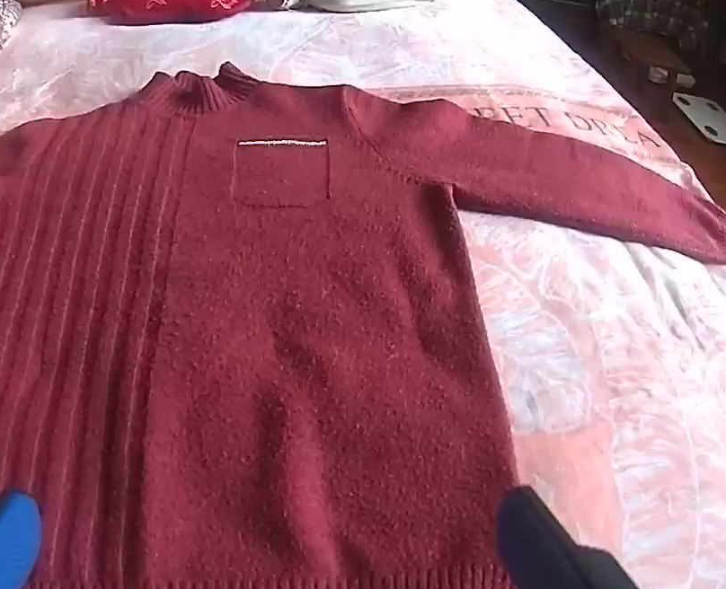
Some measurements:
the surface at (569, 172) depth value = 53.8 cm
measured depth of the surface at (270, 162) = 49.7 cm
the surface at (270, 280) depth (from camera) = 40.8 cm
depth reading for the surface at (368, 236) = 44.6 cm
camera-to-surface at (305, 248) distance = 43.1 cm
